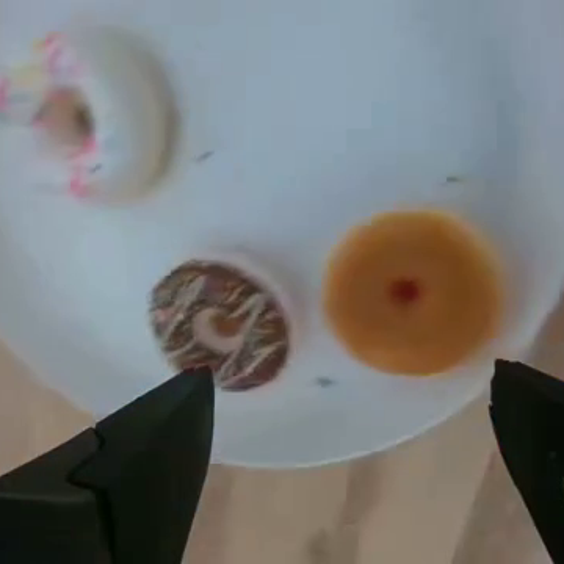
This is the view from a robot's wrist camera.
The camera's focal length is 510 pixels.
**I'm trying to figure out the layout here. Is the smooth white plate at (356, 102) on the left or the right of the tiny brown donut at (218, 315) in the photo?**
Right.

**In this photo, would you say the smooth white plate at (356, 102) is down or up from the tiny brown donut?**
Up.

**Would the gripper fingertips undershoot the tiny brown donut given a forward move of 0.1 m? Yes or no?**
No.

